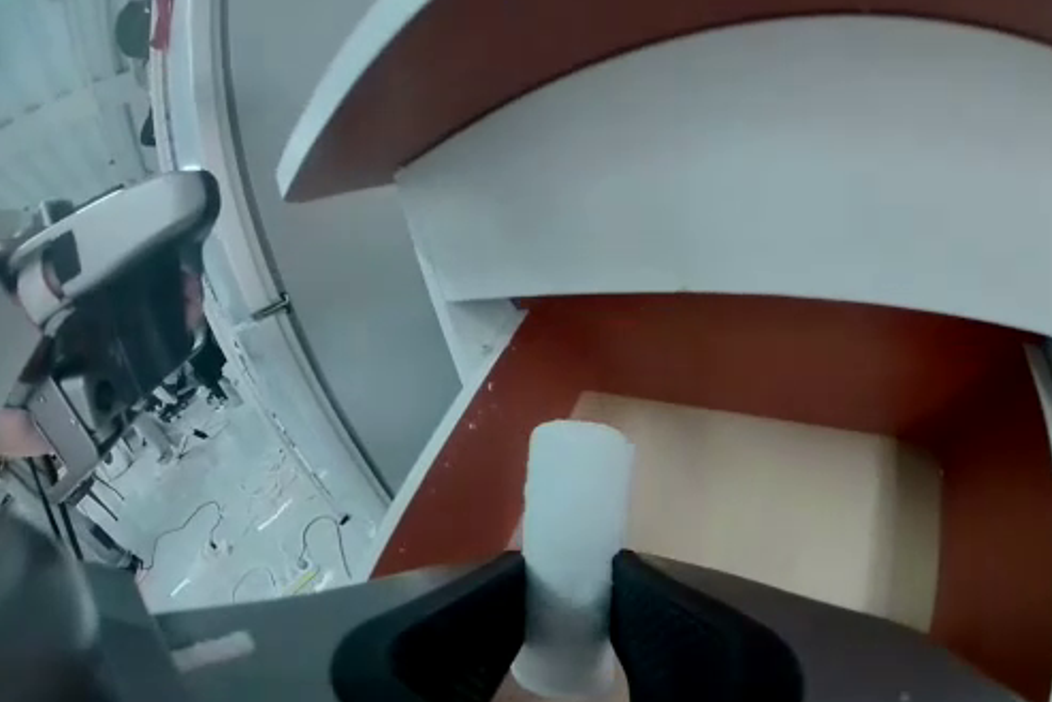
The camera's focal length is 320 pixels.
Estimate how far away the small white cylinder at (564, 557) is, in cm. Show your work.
Actual size ≈ 3.0 cm
Opposite edges: (520, 554), (612, 562)
Size in pixels = √((612 - 520)² + (562 - 554)²) = 92 px
Depth = focal length × actual size / size in pixels = 320 × 3.0 / 92 = 10.4 cm
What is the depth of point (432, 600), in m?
0.062
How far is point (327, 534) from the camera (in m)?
0.874
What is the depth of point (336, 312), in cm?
41.2
